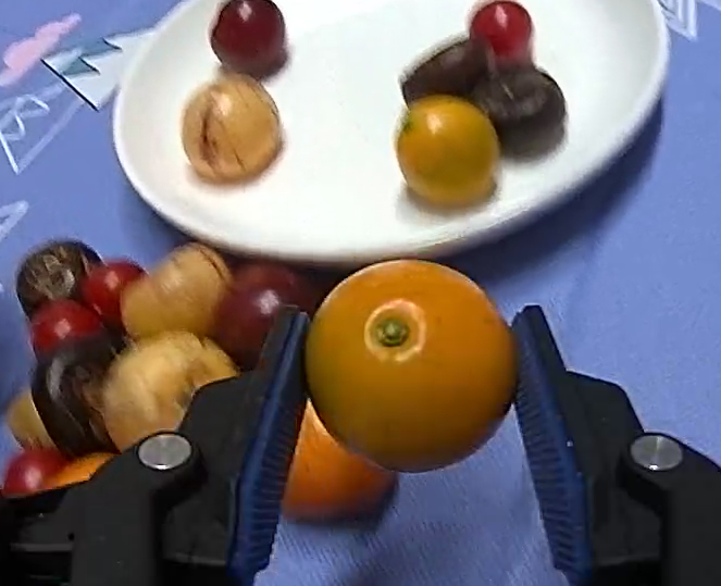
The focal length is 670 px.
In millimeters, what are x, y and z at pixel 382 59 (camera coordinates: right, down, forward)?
(10, -118, 323)

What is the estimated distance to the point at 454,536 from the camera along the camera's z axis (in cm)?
18.7

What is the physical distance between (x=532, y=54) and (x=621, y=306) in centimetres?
13.4

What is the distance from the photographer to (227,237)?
0.23m

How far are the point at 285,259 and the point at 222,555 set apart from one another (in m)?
0.16

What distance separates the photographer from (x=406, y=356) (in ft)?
0.34

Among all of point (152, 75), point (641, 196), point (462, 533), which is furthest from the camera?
point (152, 75)

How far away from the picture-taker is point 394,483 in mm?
201

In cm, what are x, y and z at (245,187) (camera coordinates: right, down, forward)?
(-5.0, -4.5, 28.4)

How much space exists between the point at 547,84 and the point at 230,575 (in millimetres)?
227

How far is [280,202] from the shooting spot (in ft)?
0.90

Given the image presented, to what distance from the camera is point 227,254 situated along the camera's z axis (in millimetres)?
236

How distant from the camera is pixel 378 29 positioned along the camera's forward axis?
1.108 feet

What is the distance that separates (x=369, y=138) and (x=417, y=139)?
2.42 inches

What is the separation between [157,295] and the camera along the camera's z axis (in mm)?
220

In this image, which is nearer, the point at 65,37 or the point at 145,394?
the point at 145,394

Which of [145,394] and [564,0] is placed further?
[564,0]

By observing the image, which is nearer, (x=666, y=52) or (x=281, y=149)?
(x=666, y=52)

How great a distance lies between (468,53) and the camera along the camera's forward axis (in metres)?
0.26

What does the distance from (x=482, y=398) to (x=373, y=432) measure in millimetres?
18

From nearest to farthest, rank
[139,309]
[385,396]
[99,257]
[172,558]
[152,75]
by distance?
[172,558], [385,396], [139,309], [99,257], [152,75]

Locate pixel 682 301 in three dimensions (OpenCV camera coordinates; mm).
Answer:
(110, 6, 212)

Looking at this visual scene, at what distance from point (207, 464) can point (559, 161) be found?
207mm
